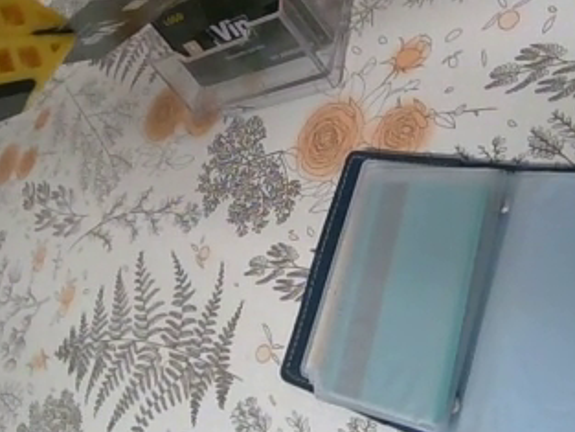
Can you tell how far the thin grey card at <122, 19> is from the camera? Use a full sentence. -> By my estimate, the thin grey card at <122, 19> is 33.7 cm from the camera.
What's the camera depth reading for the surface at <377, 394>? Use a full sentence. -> The range from the camera to the surface at <377, 394> is 26.8 cm.
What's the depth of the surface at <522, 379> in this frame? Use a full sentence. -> The depth at the surface at <522, 379> is 23.7 cm.
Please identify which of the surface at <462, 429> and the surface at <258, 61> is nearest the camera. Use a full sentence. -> Of the surface at <462, 429> and the surface at <258, 61>, nearest the camera position is the surface at <462, 429>.
